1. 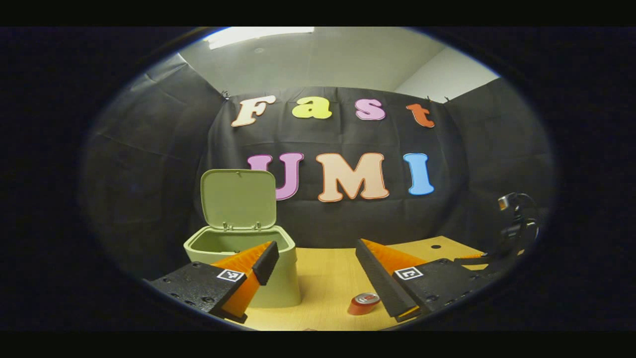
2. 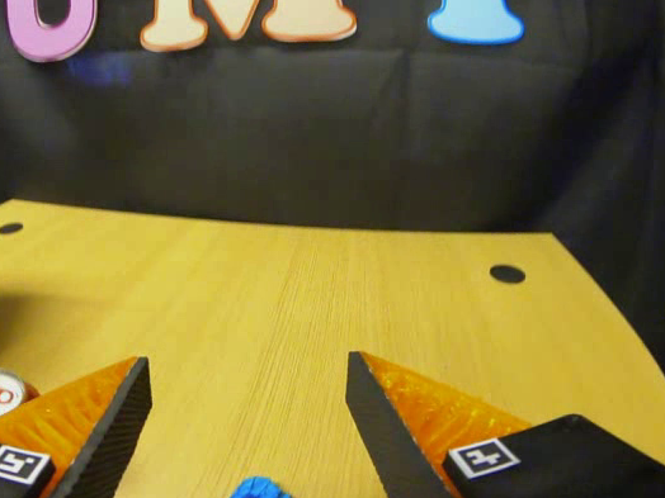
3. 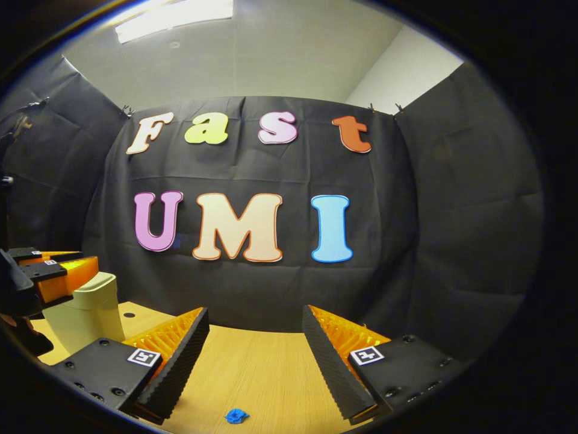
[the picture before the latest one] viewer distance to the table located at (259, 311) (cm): 43.9
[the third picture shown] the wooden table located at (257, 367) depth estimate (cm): 37.8
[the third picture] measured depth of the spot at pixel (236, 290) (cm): 64.1
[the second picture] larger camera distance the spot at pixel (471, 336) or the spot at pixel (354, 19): spot at pixel (354, 19)
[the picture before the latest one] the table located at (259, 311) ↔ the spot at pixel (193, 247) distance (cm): 18.9
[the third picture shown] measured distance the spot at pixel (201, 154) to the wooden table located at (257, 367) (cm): 94.8
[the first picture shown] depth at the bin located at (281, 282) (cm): 23.3
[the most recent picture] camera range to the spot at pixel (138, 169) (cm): 76.5
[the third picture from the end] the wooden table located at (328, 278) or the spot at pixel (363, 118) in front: wooden table located at (328, 278)
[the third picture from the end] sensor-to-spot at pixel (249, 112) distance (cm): 89.1
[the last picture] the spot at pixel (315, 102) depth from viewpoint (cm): 95.1
